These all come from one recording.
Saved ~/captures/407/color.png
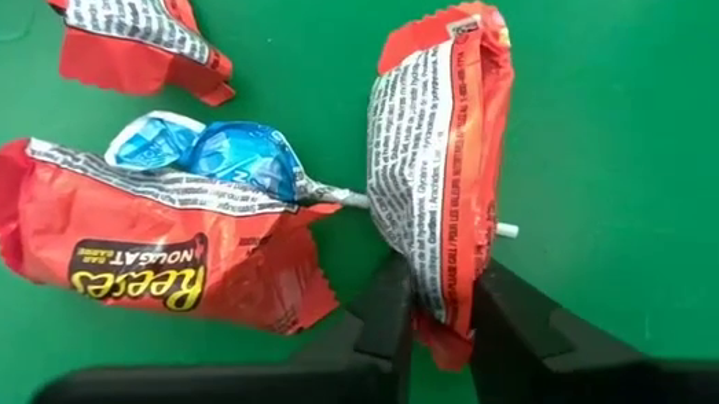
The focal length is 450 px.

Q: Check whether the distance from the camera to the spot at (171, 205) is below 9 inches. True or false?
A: true
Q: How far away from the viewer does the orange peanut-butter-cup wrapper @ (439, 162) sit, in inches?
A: The depth is 3.3 inches.
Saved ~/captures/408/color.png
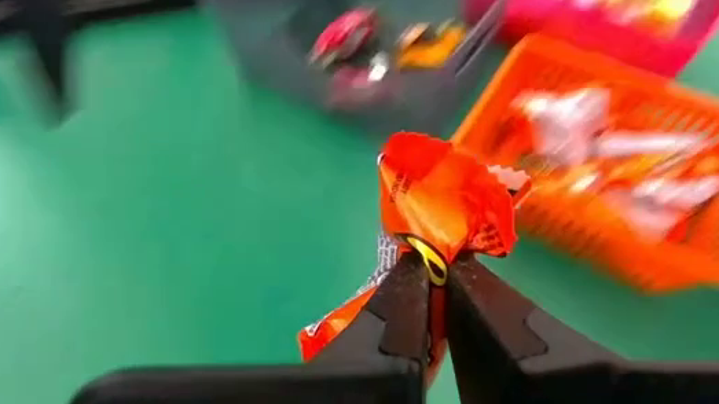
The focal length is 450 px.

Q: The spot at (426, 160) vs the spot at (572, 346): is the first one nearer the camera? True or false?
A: false
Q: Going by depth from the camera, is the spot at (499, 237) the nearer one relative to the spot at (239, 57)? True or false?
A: true
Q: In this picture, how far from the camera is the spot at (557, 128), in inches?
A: 10.5 inches or so.
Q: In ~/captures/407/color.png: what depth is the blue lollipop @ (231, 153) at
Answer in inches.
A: It's about 3.9 inches away.
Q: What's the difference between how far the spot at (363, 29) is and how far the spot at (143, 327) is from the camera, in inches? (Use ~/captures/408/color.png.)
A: Something like 3.7 inches.
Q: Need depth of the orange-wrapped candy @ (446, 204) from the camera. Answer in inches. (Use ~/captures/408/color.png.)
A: The camera is 4.0 inches from the orange-wrapped candy @ (446, 204).
